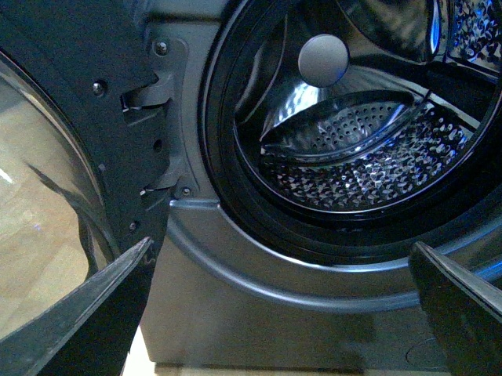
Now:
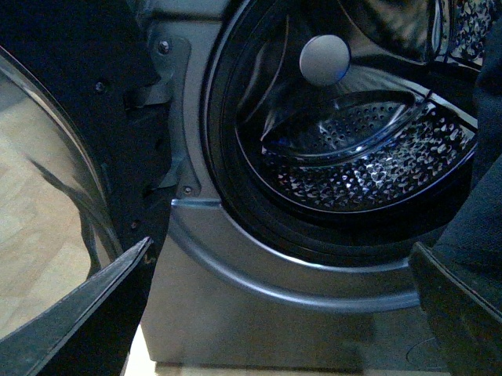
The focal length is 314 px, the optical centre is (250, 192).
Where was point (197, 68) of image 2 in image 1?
[195, 69]
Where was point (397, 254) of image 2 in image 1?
[395, 254]
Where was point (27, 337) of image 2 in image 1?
on the gripper
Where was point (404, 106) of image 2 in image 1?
[403, 106]
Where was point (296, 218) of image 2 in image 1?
[295, 218]
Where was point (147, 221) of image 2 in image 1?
[145, 221]
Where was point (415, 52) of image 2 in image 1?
[413, 52]
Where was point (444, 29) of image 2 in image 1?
[442, 29]
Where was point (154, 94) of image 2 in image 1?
[152, 95]
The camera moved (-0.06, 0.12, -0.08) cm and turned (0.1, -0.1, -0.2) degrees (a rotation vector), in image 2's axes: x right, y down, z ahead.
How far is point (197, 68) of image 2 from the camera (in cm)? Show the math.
Match in image 1: (195, 69)
Lens distortion: small
Without the rotation = (195, 69) rotated by (-0.1, 0.1, 0.2) degrees = (196, 69)
Shift in x = 196 - 197 = -1 px, too small to triangulate
Depth ≈ 27.9 cm
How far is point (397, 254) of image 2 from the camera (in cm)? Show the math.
Match in image 1: (395, 254)
Lens distortion: small
Without the rotation = (395, 254) rotated by (-0.1, 0.1, 0.2) degrees = (395, 255)
Shift in x = 395 - 397 = -2 px, too small to triangulate
Depth ≈ 42.6 cm
